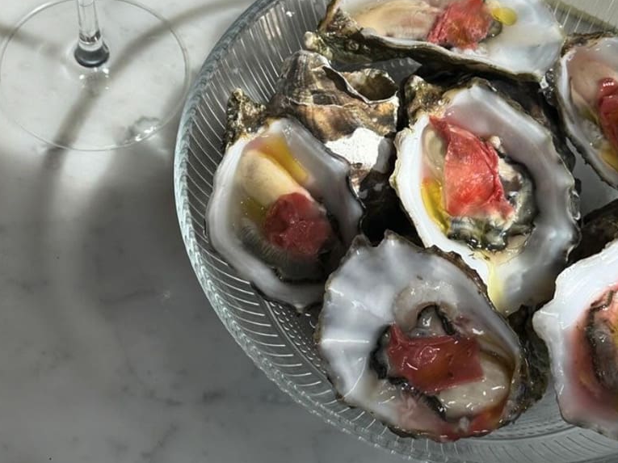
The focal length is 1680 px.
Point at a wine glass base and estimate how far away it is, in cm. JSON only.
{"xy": [92, 90], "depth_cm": 66.2}
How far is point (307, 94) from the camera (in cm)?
59.7
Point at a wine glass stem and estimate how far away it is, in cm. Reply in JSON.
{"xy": [86, 2], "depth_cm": 63.0}
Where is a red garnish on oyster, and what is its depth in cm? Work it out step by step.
Position in the image: (469, 174)
Edge pixels: (447, 119), (486, 214)
Size in the image = √((486 - 447)² + (214 - 119)²) = 103 px
Actual size ≈ 3.7 cm
Depth = focal length · actual size / size in the image = 1680 · 3.7 / 103 = 60.3 cm
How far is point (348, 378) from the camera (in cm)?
56.2
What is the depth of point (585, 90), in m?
0.626
